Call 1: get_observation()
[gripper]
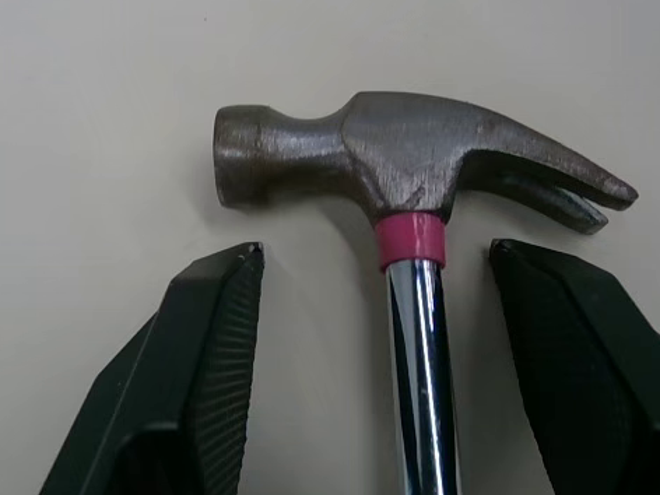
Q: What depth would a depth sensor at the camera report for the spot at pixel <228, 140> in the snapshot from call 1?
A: The spot at pixel <228, 140> in the snapshot from call 1 appears at a camera distance of 9.9 centimetres.
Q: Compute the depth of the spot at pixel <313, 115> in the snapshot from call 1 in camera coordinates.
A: The spot at pixel <313, 115> in the snapshot from call 1 has a depth from the camera of 11.6 centimetres.
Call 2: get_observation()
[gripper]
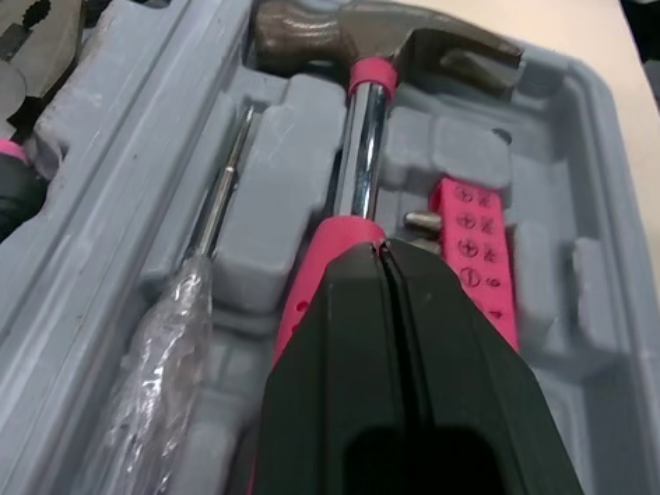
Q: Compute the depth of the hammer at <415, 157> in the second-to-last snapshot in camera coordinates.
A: Seen from the camera, the hammer at <415, 157> in the second-to-last snapshot lies at a depth of 9.7 centimetres.
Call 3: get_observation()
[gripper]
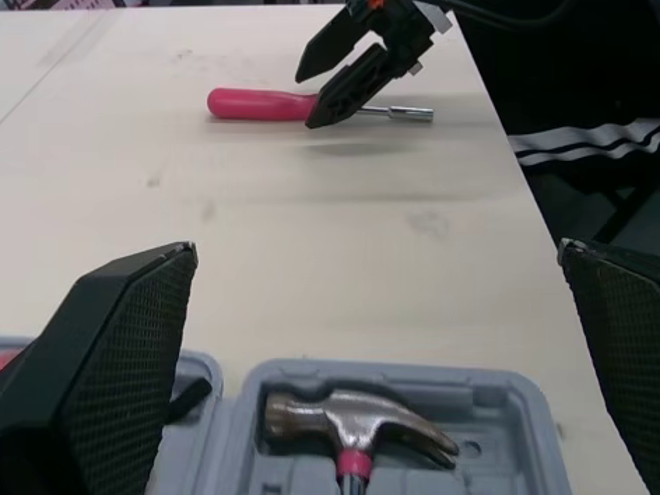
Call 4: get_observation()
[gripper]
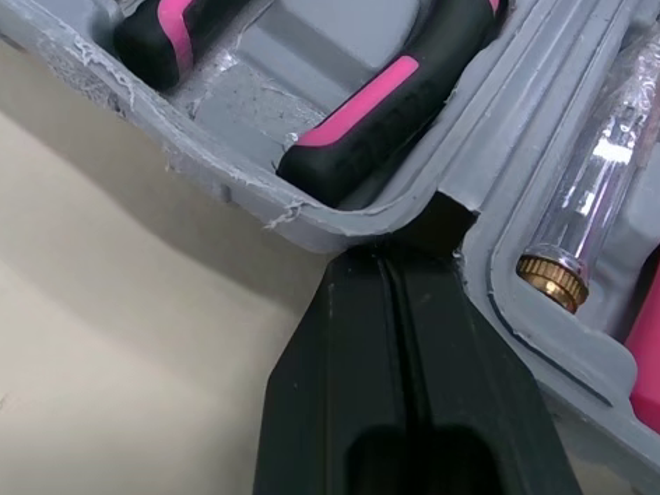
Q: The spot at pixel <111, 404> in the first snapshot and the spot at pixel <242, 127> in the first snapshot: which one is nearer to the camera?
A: Of the spot at pixel <111, 404> in the first snapshot and the spot at pixel <242, 127> in the first snapshot, the shallower in depth is the spot at pixel <111, 404> in the first snapshot.
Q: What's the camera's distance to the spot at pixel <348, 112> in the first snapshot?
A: From the lens, the spot at pixel <348, 112> in the first snapshot is about 10.0 centimetres away.
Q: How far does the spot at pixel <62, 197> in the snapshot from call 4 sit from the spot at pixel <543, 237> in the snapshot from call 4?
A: The segment joining the spot at pixel <543, 237> in the snapshot from call 4 and the spot at pixel <62, 197> in the snapshot from call 4 has a length of 8.3 centimetres.
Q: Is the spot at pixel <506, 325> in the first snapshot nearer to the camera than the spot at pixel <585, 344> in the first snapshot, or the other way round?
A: The nearer to the camera, of the spot at pixel <585, 344> in the first snapshot and the spot at pixel <506, 325> in the first snapshot, is the spot at pixel <585, 344> in the first snapshot.
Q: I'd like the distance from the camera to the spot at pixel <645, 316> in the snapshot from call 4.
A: The spot at pixel <645, 316> in the snapshot from call 4 has a depth from the camera of 9.4 centimetres.
